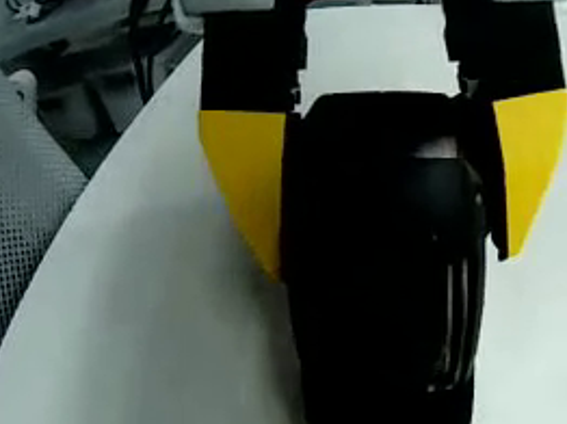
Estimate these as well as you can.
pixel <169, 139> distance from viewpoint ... 0.28 metres
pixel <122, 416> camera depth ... 0.15 metres
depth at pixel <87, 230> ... 0.23 metres
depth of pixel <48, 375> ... 0.16 metres
